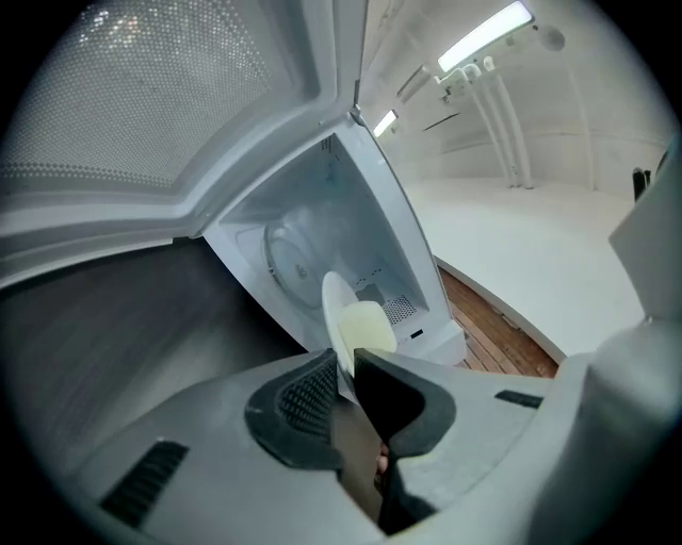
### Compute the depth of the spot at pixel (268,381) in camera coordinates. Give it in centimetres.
6.1 centimetres

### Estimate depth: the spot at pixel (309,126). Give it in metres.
0.121 metres

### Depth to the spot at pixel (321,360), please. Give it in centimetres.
9.2 centimetres

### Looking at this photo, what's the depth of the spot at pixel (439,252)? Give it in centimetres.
114.7 centimetres

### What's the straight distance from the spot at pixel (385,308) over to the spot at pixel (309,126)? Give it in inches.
12.0 inches

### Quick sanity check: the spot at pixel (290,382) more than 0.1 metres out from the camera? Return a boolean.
False

